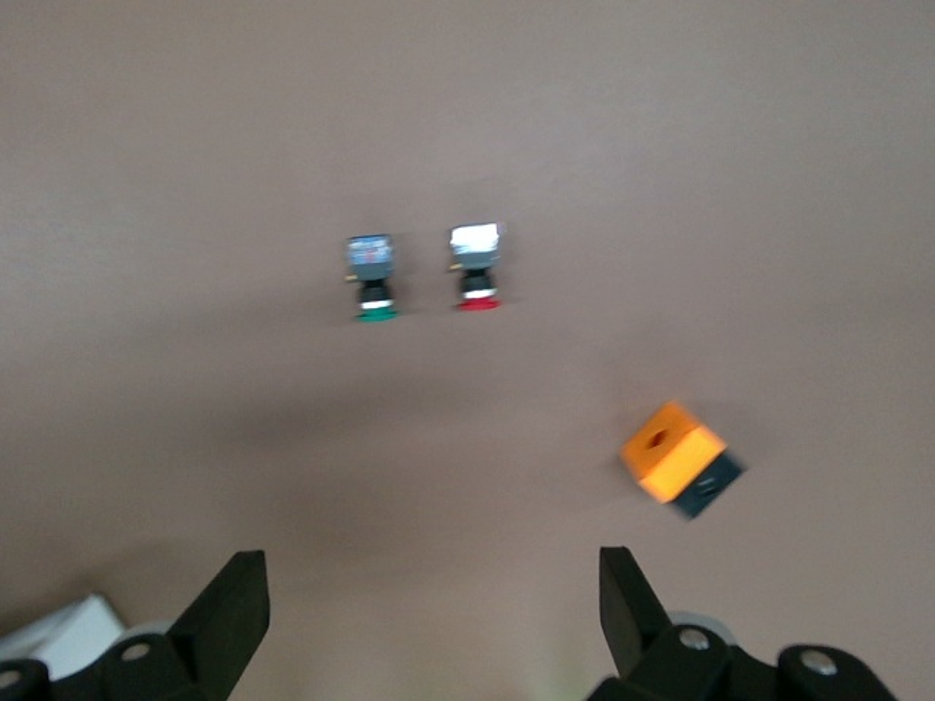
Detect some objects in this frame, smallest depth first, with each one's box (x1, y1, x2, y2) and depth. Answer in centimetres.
orange and black block: [621, 402, 742, 518], 50.7 cm
small bottle with green base: [346, 235, 397, 323], 50.9 cm
small bottle with red base: [450, 223, 501, 311], 50.9 cm
white plastic object: [0, 594, 124, 681], 56.0 cm

